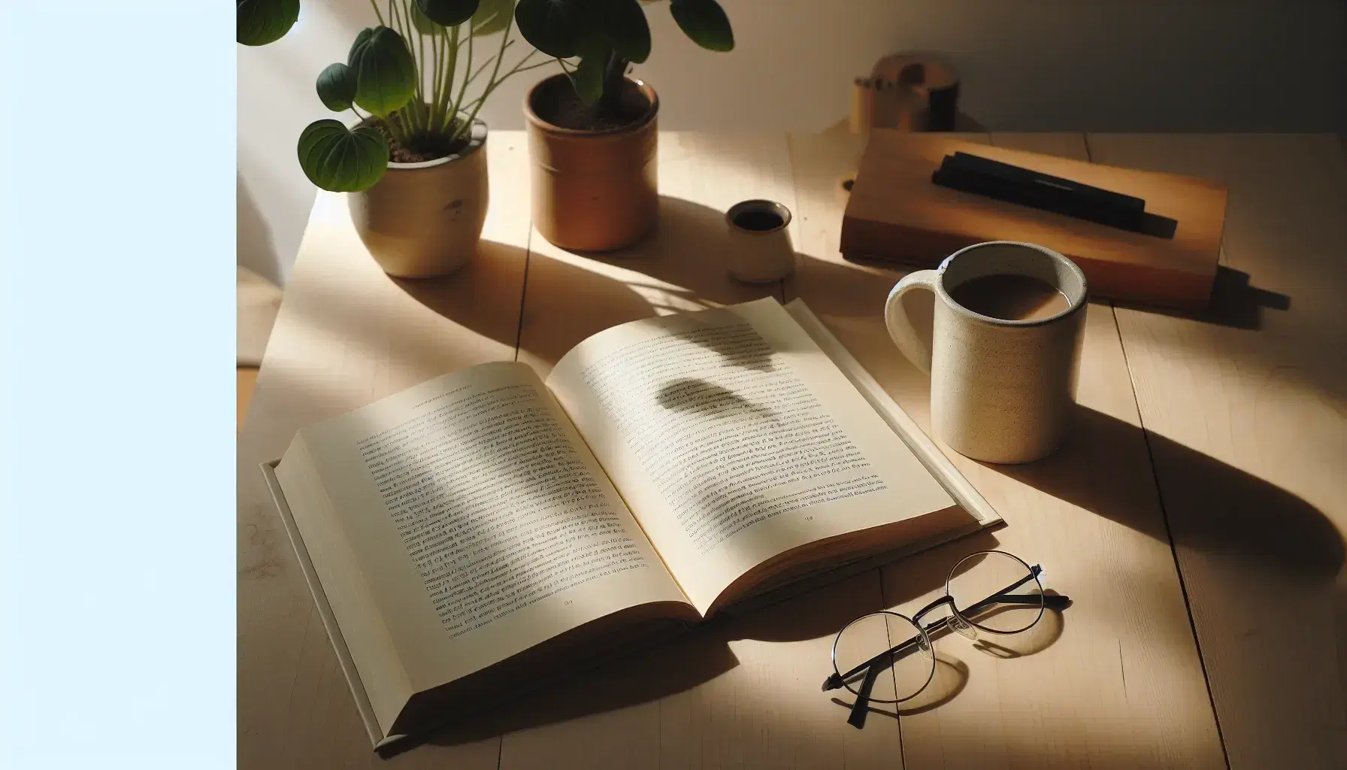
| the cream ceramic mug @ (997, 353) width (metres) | 0.10 |
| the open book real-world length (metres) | 0.28 |
